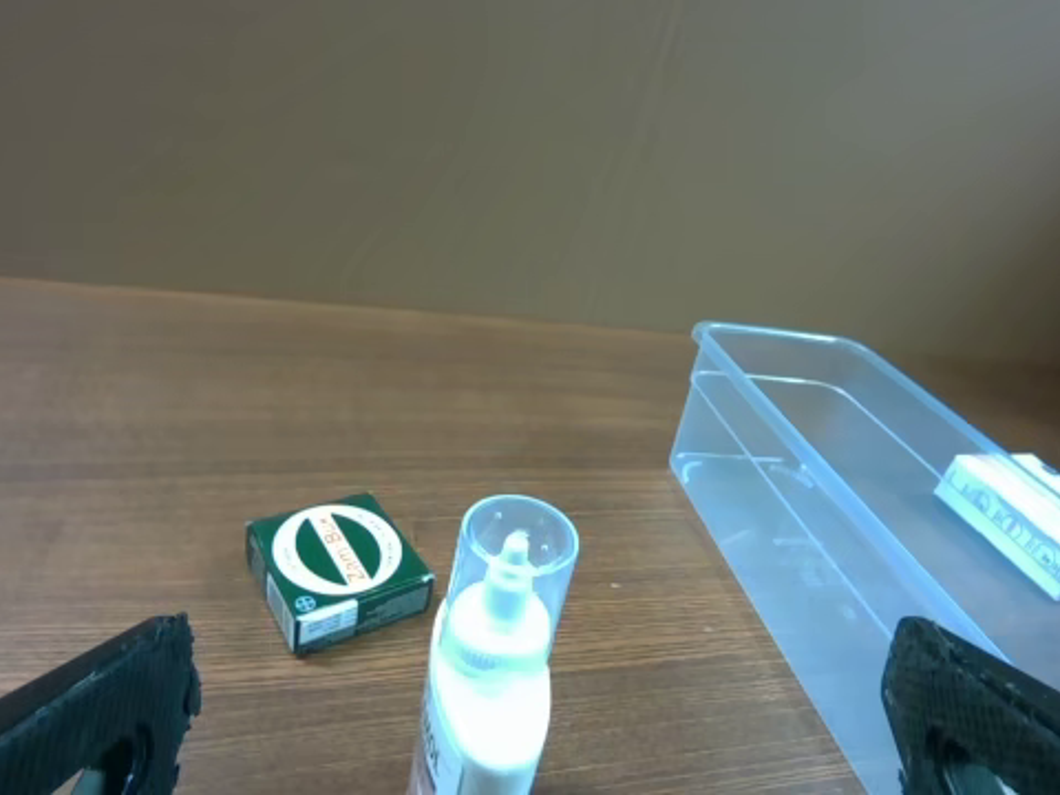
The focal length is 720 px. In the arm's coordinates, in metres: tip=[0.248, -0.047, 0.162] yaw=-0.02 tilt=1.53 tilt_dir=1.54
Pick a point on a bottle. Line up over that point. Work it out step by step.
Bottle: pixel (495, 650)
Going straight down, the gripper lands: below the picture
Offset right in the picture ≈ 0.002 m
Offset up in the picture ≈ 0.056 m
Picture right, in the arm's axes = (cos(yaw), sin(yaw)) = (cos(-0.02), sin(-0.02)) = (1.000, -0.020)
Picture up, in the arm's axes = (-sin(yaw), cos(yaw)) = (0.020, 1.000)
Move = offset right · picture right + offset up · picture up = 0.002 · (1.000, -0.020) + 0.056 · (0.020, 1.000) = (0.003, 0.056) m
New position = tip + move = (0.248, -0.047) + (0.003, 0.056) = (0.251, 0.009) m
Distance to move = √(0.003² + 0.056²) = 0.056 m
Already lined up (within 0.02 m)? 0.056 ≥ 0.02, so no
